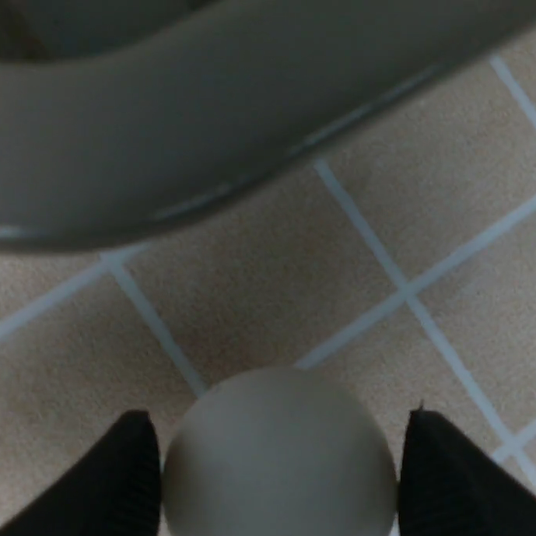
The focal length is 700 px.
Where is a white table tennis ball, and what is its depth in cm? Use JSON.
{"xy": [279, 469], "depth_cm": 10.6}
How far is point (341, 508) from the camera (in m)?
0.106
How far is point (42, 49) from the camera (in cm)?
14.5
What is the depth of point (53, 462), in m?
0.135
